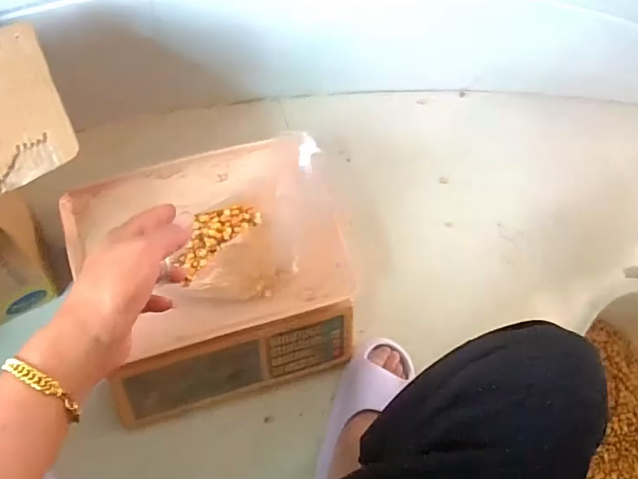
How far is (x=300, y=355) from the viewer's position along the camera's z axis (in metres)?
0.701

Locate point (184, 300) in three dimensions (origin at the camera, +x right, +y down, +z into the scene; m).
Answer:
(-0.157, 0.070, 0.614)

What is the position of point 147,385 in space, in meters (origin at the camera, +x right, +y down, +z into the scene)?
(-0.218, 0.183, 0.641)

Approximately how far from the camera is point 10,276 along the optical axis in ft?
1.723

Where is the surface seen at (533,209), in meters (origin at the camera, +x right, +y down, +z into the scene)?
(0.400, -0.071, 0.948)

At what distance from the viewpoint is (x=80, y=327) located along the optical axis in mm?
275

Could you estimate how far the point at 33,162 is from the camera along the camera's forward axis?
40.8 centimetres

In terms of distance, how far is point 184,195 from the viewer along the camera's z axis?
2.135ft

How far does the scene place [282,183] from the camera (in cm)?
67.2

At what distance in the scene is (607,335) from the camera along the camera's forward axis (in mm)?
660

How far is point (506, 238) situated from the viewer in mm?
907

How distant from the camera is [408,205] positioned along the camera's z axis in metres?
0.878
